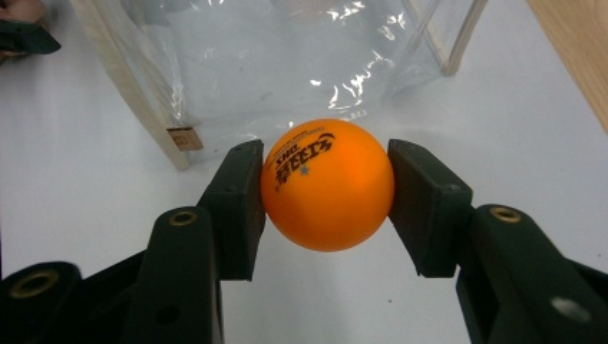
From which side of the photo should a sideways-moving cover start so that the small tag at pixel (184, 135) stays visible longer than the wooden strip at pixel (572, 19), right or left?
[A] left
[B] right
[B]
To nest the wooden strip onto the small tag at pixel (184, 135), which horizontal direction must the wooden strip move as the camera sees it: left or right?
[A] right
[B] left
[B]
